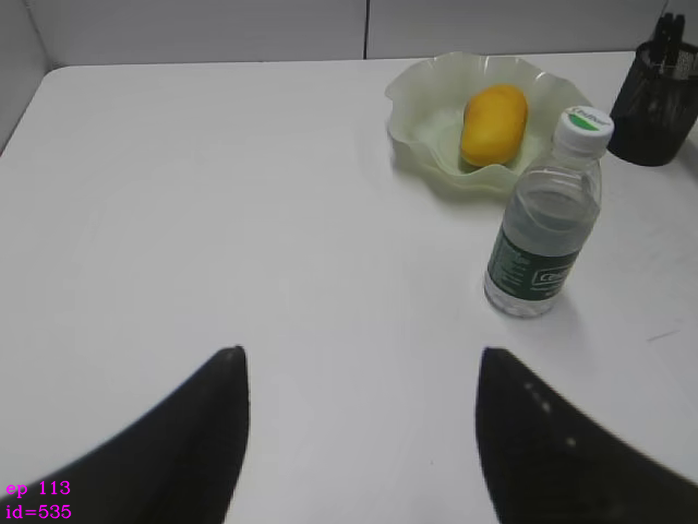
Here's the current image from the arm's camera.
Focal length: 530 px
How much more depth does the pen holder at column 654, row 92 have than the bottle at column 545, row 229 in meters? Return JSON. {"value_m": 0.161}
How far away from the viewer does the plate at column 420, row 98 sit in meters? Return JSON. {"value_m": 0.591}
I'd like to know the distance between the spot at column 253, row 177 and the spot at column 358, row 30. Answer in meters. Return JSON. {"value_m": 0.270}
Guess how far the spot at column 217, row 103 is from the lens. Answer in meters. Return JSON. {"value_m": 0.625}
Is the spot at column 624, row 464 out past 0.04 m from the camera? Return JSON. {"value": true}
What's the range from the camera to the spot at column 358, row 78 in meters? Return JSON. {"value_m": 0.674}
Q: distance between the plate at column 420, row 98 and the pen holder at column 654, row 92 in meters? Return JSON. {"value_m": 0.227}
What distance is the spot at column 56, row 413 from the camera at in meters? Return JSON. {"value_m": 0.365}
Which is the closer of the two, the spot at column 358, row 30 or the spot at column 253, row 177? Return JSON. {"value": "spot at column 253, row 177"}
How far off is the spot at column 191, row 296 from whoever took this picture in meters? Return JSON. {"value_m": 0.434}
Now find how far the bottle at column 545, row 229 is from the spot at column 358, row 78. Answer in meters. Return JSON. {"value_m": 0.391}
